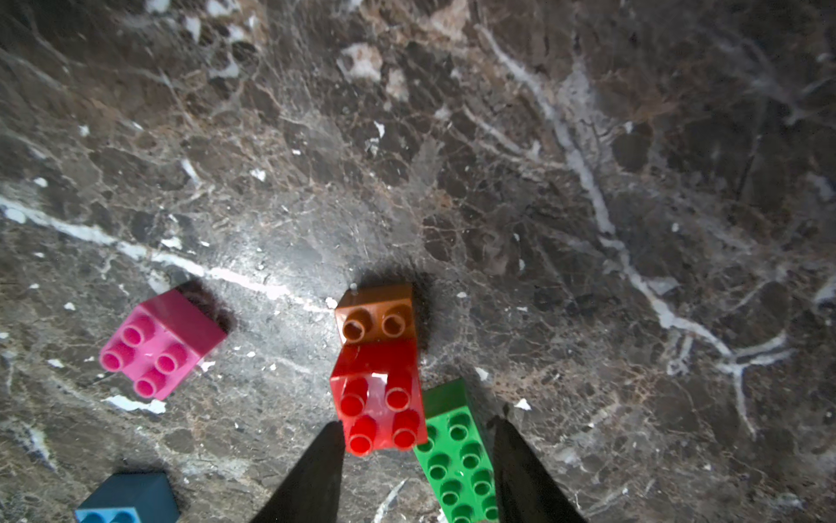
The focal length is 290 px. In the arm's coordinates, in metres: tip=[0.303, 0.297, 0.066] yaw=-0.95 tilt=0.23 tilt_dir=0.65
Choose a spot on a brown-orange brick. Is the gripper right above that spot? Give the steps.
Brown-orange brick: at (376, 312)
Spot straight below the gripper: (416, 411)
Gap right in the image ≈ -0.017 m
Gap up in the image ≈ 0.028 m
Image right, in the arm's axes = (cos(yaw), sin(yaw)) = (cos(-0.95), sin(-0.95)) = (0.582, -0.813)
Image up, in the arm's axes = (-sin(yaw), cos(yaw)) = (0.813, 0.582)
Move = gap right × image right + gap up × image up = -0.017 × (0.582, -0.813) + 0.028 × (0.813, 0.582) = (0.013, 0.030) m
New position = tip + move = (0.303, 0.297) + (0.013, 0.030) = (0.316, 0.327) m
Length of the move = √(0.013² + 0.030²) = 0.033 m
Lined up (within 0.02 m)? 0.033 ≥ 0.02, so no
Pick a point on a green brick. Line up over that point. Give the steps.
Green brick: at (456, 456)
Spot straight below the gripper: (416, 411)
Gap right in the image ≈ 0.020 m
Gap up in the image ≈ -0.040 m
Image right, in the arm's axes = (cos(yaw), sin(yaw)) = (cos(-0.95), sin(-0.95)) = (0.582, -0.813)
Image up, in the arm's axes = (-sin(yaw), cos(yaw)) = (0.813, 0.582)
Move = gap right × image right + gap up × image up = 0.020 × (0.582, -0.813) + (-0.040) × (0.813, 0.582) = (-0.021, -0.040) m
New position = tip + move = (0.303, 0.297) + (-0.021, -0.040) = (0.282, 0.257) m
Length of the move = √((-0.021)² + (-0.040)²) = 0.045 m
Lined up already (within 0.02 m)? 0.045 ≥ 0.02, so no
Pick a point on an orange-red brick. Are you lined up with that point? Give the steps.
Orange-red brick: at (377, 394)
Spot straight below the gripper: (416, 411)
Gap right in the image ≈ -0.014 m
Gap up in the image ≈ 0.005 m
Image right, in the arm's axes = (cos(yaw), sin(yaw)) = (cos(-0.95), sin(-0.95)) = (0.582, -0.813)
Image up, in the arm's axes = (-sin(yaw), cos(yaw)) = (0.813, 0.582)
Move = gap right × image right + gap up × image up = -0.014 × (0.582, -0.813) + 0.005 × (0.813, 0.582) = (-0.004, 0.014) m
New position = tip + move = (0.303, 0.297) + (-0.004, 0.014) = (0.299, 0.311) m
Length of the move = √((-0.004)² + 0.014²) = 0.015 m
Lined up (within 0.02 m)? 0.015 < 0.02, so yes
